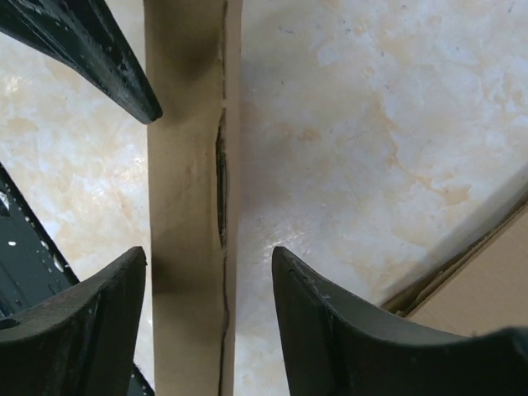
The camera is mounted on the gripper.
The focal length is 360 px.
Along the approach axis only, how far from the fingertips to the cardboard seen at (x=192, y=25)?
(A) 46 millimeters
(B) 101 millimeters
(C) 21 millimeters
(A) 46 millimeters
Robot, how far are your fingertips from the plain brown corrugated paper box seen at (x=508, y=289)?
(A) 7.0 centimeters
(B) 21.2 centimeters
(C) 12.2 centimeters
(B) 21.2 centimeters
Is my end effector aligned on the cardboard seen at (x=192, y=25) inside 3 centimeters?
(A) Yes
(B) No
(B) No
